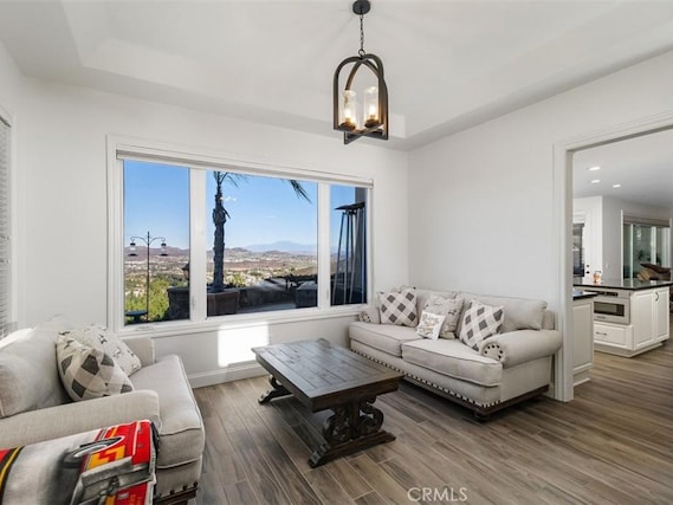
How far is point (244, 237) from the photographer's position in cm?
381

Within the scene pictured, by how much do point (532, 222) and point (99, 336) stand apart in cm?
388

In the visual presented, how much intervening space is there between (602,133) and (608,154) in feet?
7.81

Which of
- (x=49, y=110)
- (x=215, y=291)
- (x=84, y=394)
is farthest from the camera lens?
(x=215, y=291)

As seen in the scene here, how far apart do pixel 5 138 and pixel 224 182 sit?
174cm

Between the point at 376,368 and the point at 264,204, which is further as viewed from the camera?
the point at 264,204

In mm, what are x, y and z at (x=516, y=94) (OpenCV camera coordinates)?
(1670, -1474, 3146)

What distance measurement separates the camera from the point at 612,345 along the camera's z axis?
4530 millimetres

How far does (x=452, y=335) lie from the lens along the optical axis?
11.5 ft

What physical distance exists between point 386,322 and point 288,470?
7.41 ft

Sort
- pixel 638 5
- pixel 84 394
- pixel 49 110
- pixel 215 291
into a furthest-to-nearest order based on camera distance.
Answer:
pixel 215 291, pixel 49 110, pixel 638 5, pixel 84 394

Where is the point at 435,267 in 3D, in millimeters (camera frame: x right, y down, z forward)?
(1321, 206, 4482)

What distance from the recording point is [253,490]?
6.32 ft

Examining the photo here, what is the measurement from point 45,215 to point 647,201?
11.6 m

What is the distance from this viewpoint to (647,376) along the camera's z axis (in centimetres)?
369

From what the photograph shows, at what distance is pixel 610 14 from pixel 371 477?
348 centimetres

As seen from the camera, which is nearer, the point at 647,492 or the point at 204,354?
the point at 647,492

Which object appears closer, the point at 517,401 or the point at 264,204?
the point at 517,401

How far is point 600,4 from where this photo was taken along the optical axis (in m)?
2.36

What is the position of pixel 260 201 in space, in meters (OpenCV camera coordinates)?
(-0.90, -0.60, 3.92)

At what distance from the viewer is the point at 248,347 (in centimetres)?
368

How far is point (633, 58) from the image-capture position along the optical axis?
2588mm

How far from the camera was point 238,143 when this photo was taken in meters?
3.61
